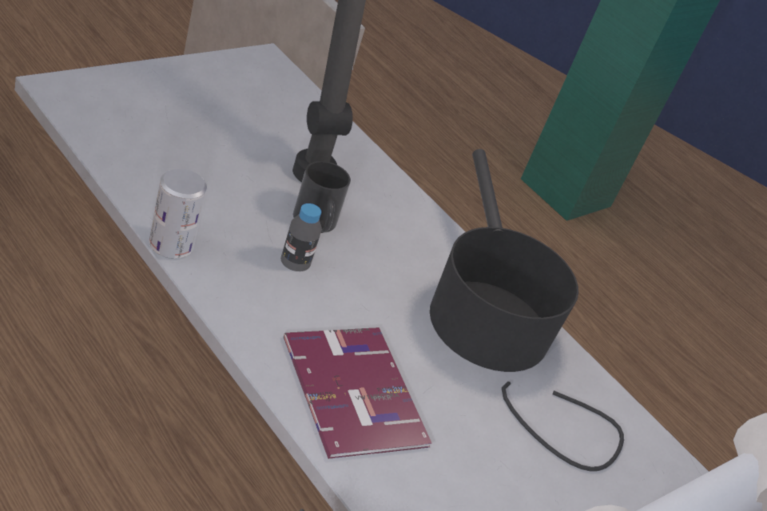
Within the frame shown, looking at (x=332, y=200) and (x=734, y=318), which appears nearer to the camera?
(x=332, y=200)

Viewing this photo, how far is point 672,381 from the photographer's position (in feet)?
9.082

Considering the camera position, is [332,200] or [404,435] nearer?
[404,435]

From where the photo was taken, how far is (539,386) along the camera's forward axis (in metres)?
1.570

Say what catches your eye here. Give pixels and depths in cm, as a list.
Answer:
- pot (506, 284): 170.9 cm
- mug (323, 196): 165.0 cm

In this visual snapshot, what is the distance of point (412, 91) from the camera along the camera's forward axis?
352.5cm

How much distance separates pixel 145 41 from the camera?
10.818 ft

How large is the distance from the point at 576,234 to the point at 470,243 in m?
1.580

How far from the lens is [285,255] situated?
160.5cm

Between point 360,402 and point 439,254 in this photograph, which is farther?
point 439,254

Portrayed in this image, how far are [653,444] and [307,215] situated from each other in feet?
1.977

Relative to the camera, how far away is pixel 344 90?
1.699 metres

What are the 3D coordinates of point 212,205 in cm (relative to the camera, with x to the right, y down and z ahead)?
(-27.0, -7.9, 167.6)

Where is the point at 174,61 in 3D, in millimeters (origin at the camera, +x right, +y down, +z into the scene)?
(-385, -359, 1961)

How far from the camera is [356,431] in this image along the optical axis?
4.571 ft

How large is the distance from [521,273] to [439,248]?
15.0cm

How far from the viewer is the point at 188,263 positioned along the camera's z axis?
1560 millimetres

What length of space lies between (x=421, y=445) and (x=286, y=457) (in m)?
0.870
